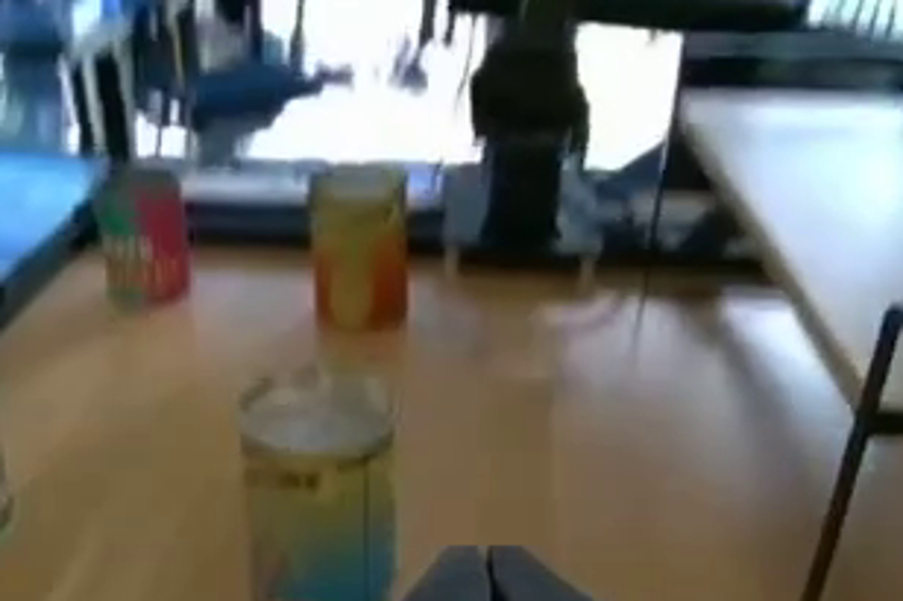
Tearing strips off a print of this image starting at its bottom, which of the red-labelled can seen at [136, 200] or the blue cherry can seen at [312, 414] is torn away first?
the blue cherry can

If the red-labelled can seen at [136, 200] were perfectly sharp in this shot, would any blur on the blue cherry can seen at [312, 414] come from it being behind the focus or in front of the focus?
in front of the focus

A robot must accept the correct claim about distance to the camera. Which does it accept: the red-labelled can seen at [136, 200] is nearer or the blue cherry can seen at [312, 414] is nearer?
the blue cherry can is nearer

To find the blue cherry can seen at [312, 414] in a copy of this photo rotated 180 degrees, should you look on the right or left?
right

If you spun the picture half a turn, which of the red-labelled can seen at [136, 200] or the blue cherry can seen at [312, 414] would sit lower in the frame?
the red-labelled can

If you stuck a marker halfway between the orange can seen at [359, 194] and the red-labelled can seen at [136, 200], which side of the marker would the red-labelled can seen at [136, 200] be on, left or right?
left

